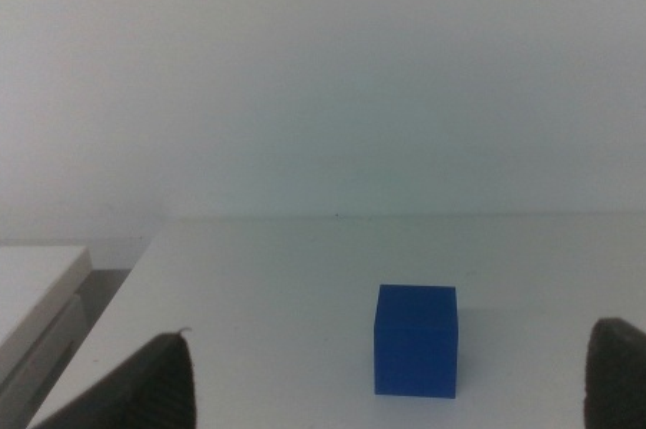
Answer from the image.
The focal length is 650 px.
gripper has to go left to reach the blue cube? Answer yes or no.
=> No.
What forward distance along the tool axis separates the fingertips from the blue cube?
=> 23 centimeters.
